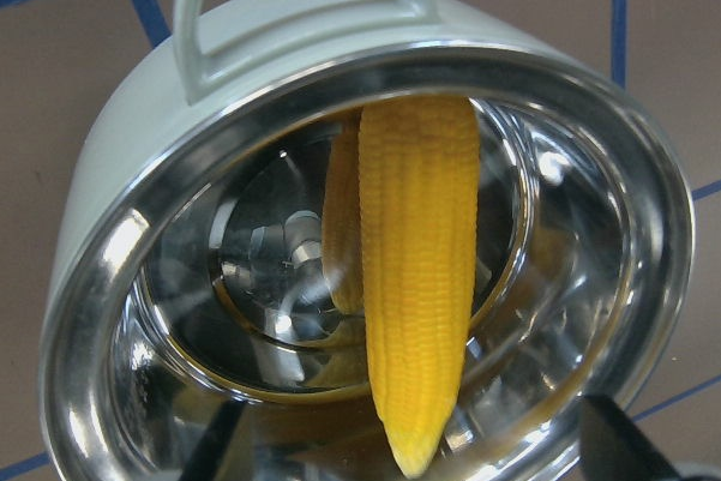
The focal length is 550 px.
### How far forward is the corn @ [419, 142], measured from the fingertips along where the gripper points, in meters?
0.04 meters

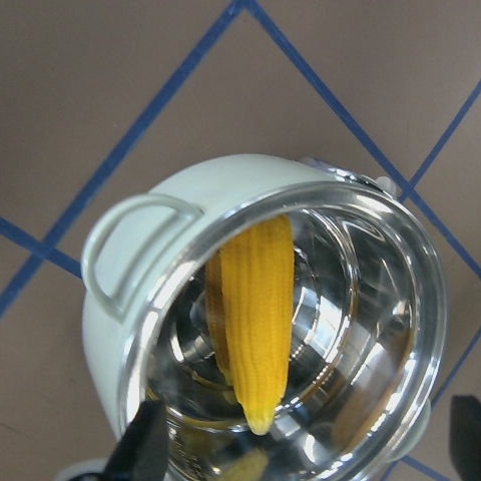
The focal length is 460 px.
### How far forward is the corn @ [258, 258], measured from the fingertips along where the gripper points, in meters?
0.15 meters

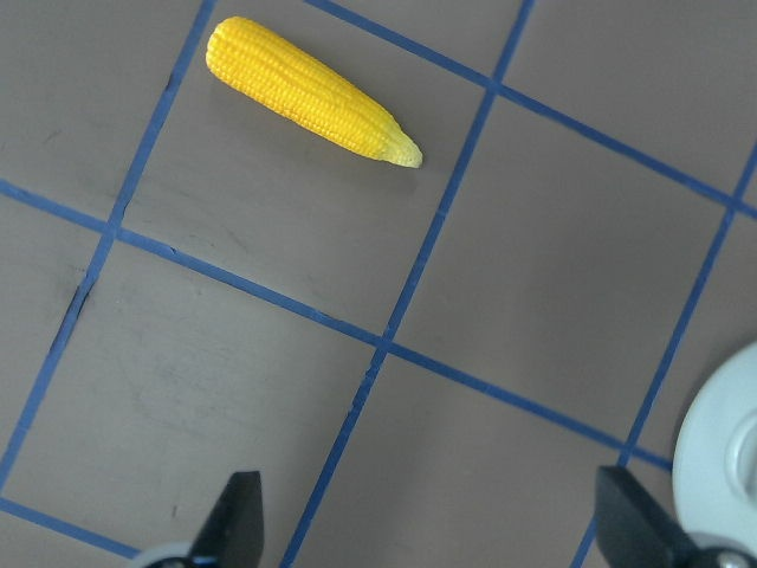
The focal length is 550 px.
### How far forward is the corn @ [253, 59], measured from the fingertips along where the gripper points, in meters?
0.26 meters

